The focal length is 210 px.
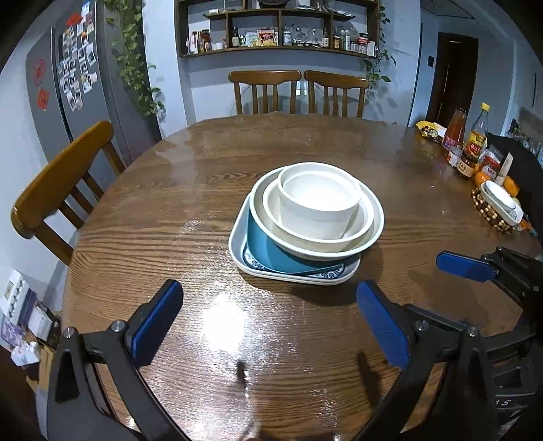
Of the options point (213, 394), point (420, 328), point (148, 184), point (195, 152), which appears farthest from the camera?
point (195, 152)

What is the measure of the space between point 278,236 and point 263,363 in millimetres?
120

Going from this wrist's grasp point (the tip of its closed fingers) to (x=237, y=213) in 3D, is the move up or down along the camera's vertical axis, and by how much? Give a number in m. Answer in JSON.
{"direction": "up", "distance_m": 0.046}

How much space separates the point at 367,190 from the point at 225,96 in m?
1.45

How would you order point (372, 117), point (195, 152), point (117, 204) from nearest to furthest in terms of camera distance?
point (117, 204) < point (195, 152) < point (372, 117)

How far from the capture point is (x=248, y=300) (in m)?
0.21

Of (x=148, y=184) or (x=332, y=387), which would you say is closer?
(x=332, y=387)

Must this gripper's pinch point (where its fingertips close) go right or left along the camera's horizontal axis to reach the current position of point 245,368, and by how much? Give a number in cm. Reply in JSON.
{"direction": "left", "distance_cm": 2.5}

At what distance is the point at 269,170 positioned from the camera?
38.7 cm

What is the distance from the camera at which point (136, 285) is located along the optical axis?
211 mm

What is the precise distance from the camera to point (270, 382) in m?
0.15

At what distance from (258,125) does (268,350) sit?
58.6 cm

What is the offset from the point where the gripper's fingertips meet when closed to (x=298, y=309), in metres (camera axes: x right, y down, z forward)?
(0.027, 0.056, 0.068)

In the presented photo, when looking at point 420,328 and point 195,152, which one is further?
point 195,152

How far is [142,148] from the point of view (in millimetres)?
1147

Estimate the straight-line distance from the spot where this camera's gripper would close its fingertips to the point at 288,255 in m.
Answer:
0.07

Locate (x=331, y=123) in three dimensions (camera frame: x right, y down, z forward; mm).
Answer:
(189, -318, 605)

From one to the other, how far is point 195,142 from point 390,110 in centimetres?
159.0

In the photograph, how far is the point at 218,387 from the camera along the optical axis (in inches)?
5.48

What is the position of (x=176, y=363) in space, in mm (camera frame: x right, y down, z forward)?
(-95, 139, 153)

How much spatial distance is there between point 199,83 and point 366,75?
48.09 inches

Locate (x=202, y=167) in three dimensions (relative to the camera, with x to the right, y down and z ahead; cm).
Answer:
(-14.7, -11.4, 40.7)

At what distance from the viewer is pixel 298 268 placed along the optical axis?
0.649ft

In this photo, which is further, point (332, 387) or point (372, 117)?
point (372, 117)

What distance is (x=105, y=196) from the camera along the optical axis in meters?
0.36

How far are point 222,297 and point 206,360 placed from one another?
0.07 metres

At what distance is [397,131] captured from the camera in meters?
0.61
